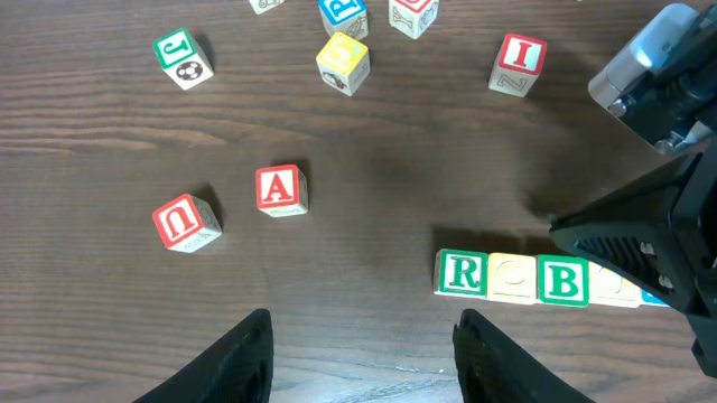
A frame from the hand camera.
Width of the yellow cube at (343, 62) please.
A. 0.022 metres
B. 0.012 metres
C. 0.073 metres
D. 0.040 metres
D.
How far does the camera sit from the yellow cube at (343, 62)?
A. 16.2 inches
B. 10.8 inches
B.
